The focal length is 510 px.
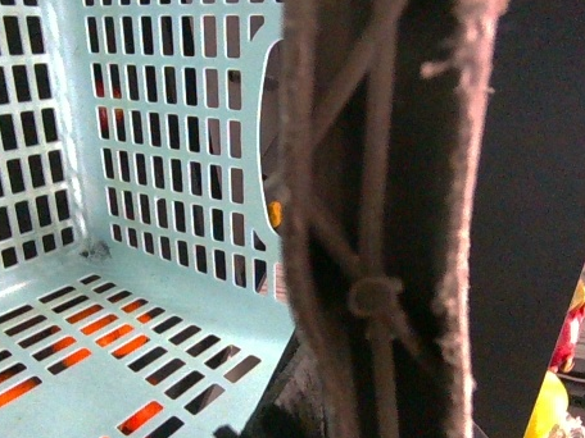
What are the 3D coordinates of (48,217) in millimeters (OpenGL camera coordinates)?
(-165, 1, -342)

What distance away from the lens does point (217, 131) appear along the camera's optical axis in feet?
0.955

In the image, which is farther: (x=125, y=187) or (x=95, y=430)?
(x=125, y=187)

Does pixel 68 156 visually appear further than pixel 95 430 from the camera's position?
Yes

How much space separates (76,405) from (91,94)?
189mm

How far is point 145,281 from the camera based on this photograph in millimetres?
346

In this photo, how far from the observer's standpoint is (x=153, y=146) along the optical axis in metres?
0.320

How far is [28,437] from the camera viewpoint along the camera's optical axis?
0.235 metres

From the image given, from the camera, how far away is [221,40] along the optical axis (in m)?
0.272

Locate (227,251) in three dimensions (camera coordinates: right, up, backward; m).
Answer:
(-0.040, -0.020, -0.314)

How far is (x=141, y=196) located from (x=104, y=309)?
7.7 cm

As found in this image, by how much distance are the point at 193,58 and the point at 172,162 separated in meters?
0.066

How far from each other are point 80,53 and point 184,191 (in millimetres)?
108

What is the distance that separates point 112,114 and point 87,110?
0.062ft

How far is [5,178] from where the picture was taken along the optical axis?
0.311 meters

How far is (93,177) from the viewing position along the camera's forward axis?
349 mm

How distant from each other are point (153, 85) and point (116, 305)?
14.2cm

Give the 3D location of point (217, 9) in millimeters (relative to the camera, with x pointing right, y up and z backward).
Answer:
(-39, 110, -267)

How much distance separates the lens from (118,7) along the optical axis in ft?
0.971

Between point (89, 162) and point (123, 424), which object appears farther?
point (89, 162)

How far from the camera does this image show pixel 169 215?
1.085 feet
